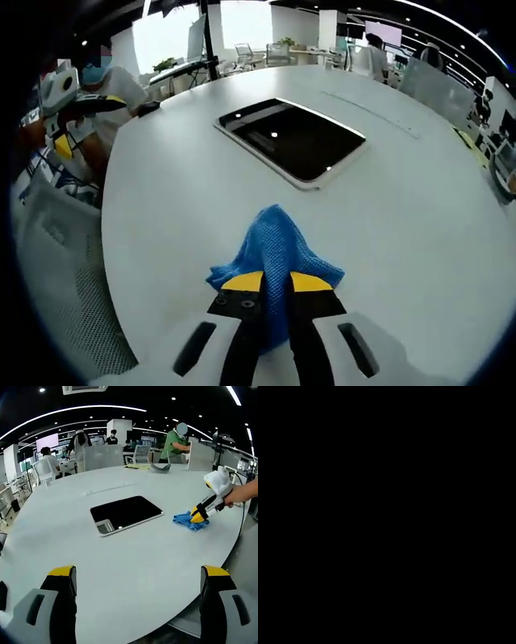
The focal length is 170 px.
Along the viewing direction, how far away is the blue cleaning cloth @ (x=278, y=249)? In mm, please.
Answer:
119
Report the depth value at the spot at pixel (x=289, y=253). In mm, please.
Answer:
120
How far is the spot at pixel (x=318, y=299) from where the picture was taken? In mm, please.
Answer:
73
Is the distance from the camera to the spot at pixel (x=174, y=325) smaller than the distance from the camera to the spot at pixel (x=391, y=107)?
Answer:
yes
Which is at less depth: the spot at pixel (x=361, y=171) or the spot at pixel (x=306, y=285)?
Answer:
spot at pixel (x=306, y=285)
What's the camera's distance to the spot at pixel (x=341, y=254)? In mm, please.
Answer:
135
